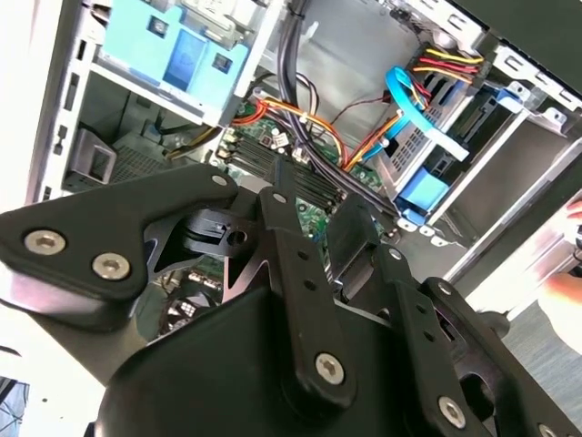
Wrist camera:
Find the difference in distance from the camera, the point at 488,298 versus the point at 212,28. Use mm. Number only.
320
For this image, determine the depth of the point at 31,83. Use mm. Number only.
227
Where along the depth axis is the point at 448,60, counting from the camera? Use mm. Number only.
227
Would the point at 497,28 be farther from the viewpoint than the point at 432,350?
Yes
